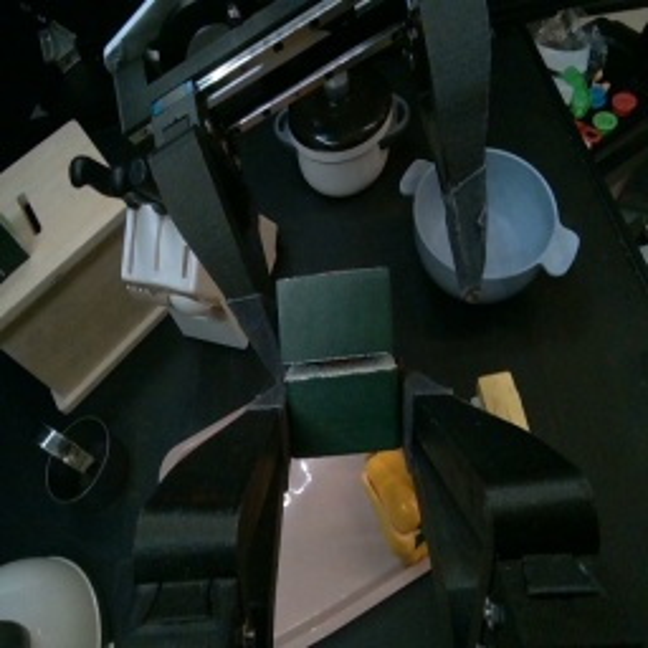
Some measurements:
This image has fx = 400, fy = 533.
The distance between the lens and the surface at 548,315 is 13.7in.
